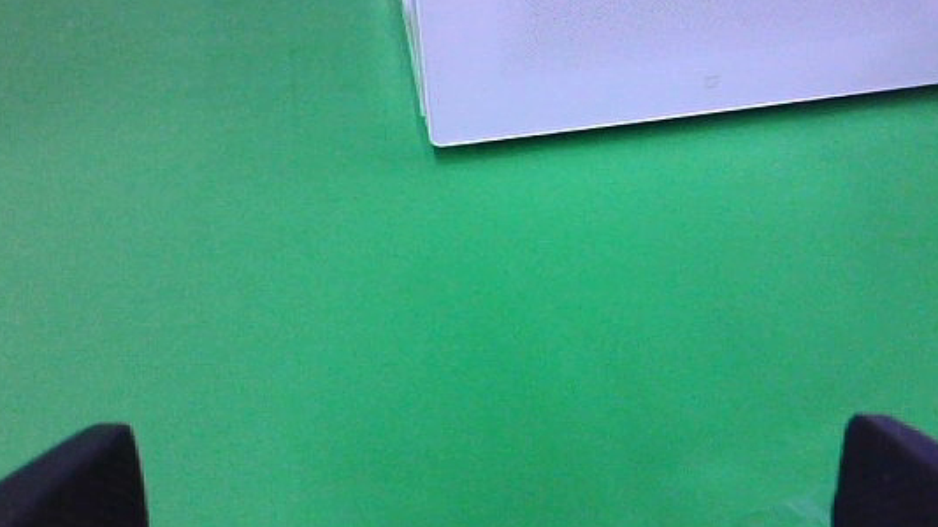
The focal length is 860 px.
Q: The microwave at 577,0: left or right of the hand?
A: Right
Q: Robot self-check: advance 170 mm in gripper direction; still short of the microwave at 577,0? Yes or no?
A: Yes
